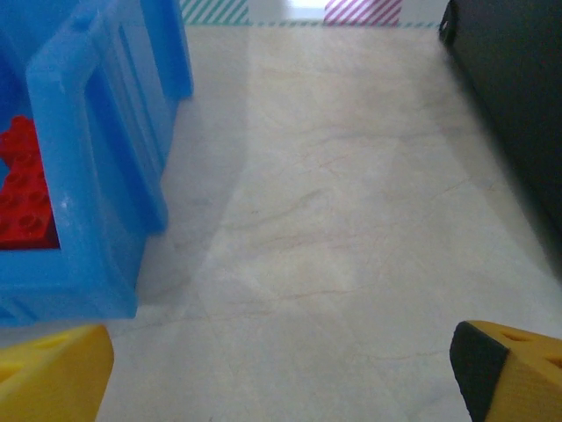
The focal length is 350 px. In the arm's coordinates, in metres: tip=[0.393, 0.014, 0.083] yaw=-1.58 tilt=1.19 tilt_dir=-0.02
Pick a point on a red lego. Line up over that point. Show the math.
Red lego: at (26, 213)
Going straight down, the gripper lands at: (278, 404)
Offset right in the picture ≈ -0.131 m
Offset up in the picture ≈ 0.082 m
Picture right, in the arm's axes = (cos(yaw), sin(yaw)) = (cos(-1.58), sin(-1.58)) = (-0.009, -1.000)
Picture up, in the arm's axes = (-sin(yaw), cos(yaw)) = (1.000, -0.009)
Move = offset right × picture right + offset up × picture up = -0.131 × (-0.009, -1.000) + 0.082 × (1.000, -0.009) = (0.083, 0.130) m
Goal = tip + move = (0.393, 0.014) + (0.083, 0.130) = (0.476, 0.144) m
Distance to move = √(0.083² + 0.130²) = 0.154 m
Lined up to begin with (within 0.02 m)? 0.154 ≥ 0.02, so no
